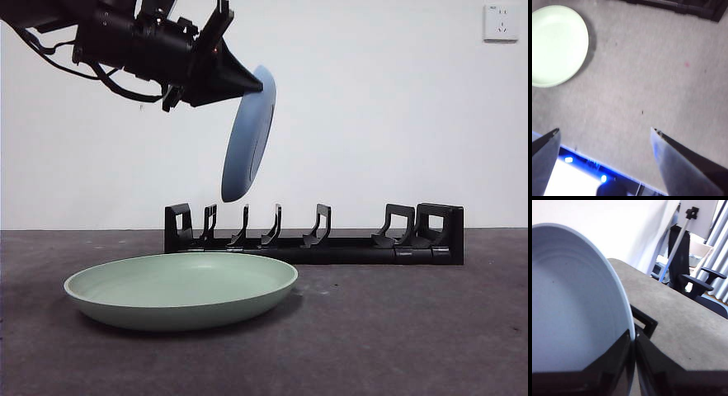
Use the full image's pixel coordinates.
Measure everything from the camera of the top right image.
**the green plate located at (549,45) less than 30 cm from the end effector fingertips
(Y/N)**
N

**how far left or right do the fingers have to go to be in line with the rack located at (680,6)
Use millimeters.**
148 mm right

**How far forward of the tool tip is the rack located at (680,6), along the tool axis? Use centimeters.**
31.1 cm

